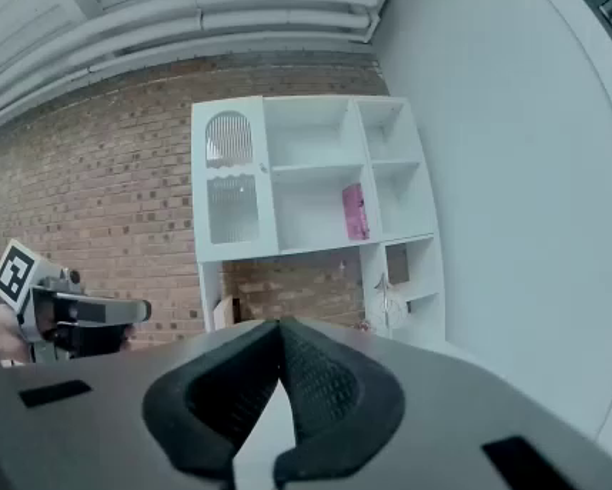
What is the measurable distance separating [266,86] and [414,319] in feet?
5.18

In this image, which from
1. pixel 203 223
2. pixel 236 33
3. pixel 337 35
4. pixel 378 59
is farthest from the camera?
pixel 378 59

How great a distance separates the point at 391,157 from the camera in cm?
107.1

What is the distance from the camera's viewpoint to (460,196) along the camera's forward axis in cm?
89.3

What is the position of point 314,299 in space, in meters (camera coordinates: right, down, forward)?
(0.046, 0.283, 1.131)

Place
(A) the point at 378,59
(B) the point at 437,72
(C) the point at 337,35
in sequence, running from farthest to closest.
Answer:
(A) the point at 378,59, (C) the point at 337,35, (B) the point at 437,72

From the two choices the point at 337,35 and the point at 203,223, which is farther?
the point at 337,35

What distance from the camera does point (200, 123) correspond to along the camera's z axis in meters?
0.71

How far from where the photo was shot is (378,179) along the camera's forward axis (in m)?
1.08

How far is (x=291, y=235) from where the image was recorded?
102.8 cm

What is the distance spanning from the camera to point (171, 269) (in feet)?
3.28

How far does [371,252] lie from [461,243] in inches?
17.70

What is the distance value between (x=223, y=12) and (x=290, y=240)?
1.34 metres

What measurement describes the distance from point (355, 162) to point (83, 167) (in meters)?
1.59

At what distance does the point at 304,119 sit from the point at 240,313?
38.96 inches

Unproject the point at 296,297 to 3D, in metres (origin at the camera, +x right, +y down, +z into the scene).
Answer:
(-0.049, 0.273, 1.114)

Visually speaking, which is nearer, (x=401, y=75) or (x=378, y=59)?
(x=401, y=75)

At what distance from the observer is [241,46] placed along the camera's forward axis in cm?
102.6

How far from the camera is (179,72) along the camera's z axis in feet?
3.20

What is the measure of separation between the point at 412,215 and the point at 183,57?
1.74 m

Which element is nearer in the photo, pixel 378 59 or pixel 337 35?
pixel 337 35

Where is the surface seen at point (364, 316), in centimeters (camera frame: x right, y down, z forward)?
(32.3, 39.6, 118.2)

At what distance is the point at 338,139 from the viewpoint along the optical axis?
105.3cm
